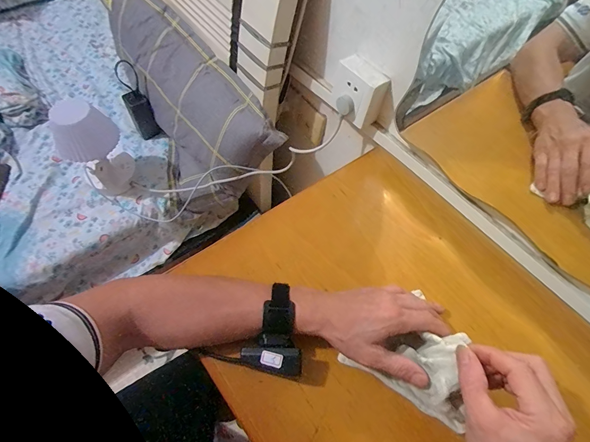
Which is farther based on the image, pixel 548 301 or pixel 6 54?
pixel 6 54

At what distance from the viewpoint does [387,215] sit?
52.9 cm

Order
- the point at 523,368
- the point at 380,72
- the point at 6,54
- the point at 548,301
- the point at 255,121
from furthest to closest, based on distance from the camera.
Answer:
the point at 6,54 > the point at 255,121 > the point at 380,72 > the point at 548,301 > the point at 523,368

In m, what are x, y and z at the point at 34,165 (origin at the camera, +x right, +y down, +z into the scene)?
(-0.716, -0.151, 0.892)

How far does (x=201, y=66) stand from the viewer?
75.3cm

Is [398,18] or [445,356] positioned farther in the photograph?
[398,18]

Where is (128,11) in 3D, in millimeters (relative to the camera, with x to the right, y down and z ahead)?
(-418, -523, 827)

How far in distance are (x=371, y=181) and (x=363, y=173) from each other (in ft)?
0.068

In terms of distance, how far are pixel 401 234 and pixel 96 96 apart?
1.061 m

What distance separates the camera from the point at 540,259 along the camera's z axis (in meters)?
0.482

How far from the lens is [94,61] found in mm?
1141

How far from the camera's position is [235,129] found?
2.279ft

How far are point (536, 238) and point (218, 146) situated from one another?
0.635 meters

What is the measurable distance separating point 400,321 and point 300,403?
15.3 centimetres

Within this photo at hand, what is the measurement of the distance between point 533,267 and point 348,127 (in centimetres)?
40.7

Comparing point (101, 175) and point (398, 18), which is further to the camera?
point (101, 175)

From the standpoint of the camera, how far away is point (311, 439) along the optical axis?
1.189 ft

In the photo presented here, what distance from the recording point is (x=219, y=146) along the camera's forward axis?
731 mm

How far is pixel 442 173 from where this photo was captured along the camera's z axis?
1.834 feet

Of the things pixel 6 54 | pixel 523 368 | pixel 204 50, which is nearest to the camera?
pixel 523 368

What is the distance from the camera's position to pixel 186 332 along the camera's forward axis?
1.175 ft

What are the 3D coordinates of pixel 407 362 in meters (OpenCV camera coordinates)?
(0.125, 0.157, 0.358)

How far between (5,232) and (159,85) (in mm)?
527
